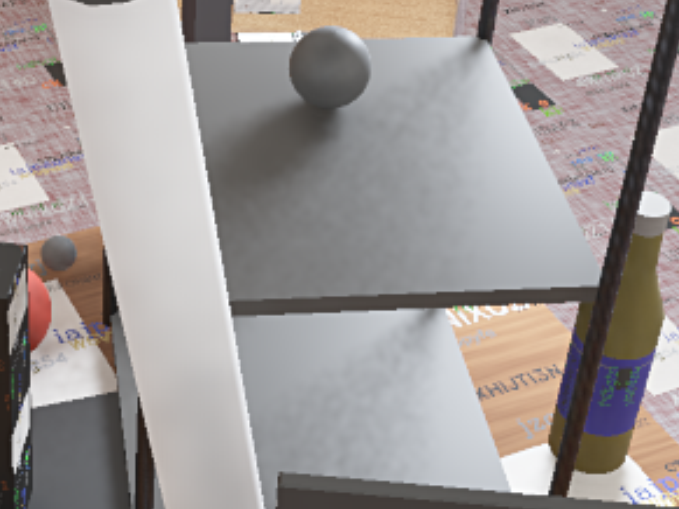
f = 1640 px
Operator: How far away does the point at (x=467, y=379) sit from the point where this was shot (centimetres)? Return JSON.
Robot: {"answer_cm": 131.1}
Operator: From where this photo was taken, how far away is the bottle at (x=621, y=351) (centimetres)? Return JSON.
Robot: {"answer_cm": 118.8}
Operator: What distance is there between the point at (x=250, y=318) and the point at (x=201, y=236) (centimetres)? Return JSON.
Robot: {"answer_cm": 62.3}
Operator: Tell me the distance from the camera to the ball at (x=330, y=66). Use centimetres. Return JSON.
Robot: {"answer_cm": 109.7}
